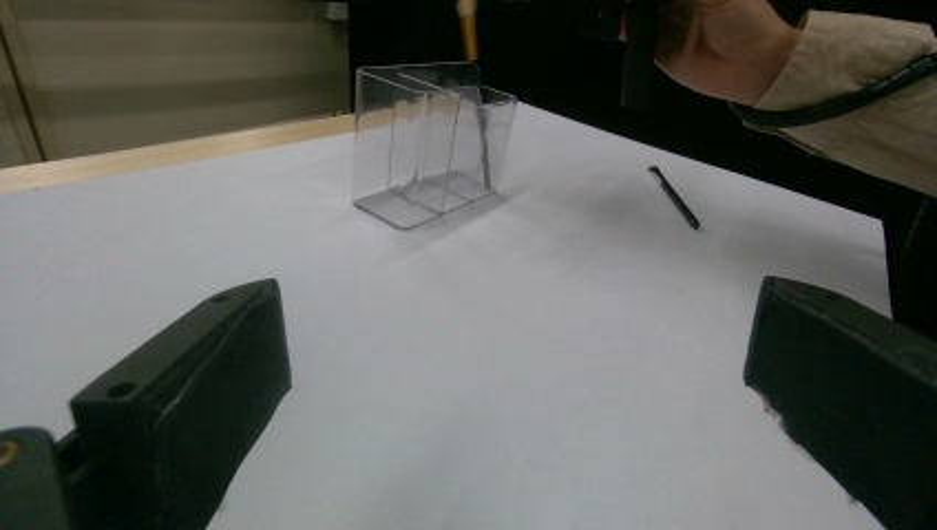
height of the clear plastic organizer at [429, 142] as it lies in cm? 10.0
